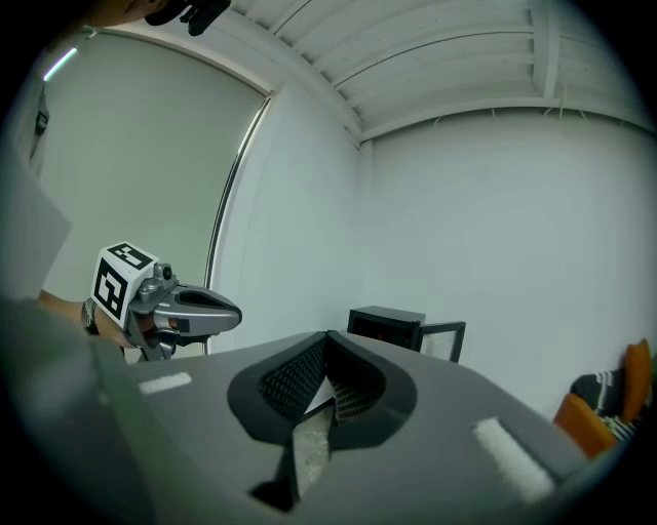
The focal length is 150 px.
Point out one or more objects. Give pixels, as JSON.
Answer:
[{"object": "cabinet", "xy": [389, 326]}]

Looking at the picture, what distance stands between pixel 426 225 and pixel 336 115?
139.0 cm

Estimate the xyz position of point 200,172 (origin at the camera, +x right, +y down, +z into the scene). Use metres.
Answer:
(-0.614, -0.415, 0.559)

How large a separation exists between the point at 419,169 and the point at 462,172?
0.37 meters

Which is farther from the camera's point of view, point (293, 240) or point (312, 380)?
point (293, 240)

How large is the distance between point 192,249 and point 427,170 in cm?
172.3

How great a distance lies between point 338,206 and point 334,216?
0.11 m

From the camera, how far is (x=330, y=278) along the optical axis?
45.27 inches

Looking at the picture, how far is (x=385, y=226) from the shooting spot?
1.29 m

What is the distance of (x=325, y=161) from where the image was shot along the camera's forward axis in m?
1.13

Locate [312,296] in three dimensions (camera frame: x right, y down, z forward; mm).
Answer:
(-110, 254, 1023)

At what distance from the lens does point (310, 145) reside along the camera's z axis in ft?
3.31

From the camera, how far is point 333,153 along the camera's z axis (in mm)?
1203

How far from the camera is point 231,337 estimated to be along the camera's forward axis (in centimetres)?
62.6

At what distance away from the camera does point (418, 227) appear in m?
1.11

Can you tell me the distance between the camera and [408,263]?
1121 mm

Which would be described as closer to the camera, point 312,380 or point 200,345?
point 312,380
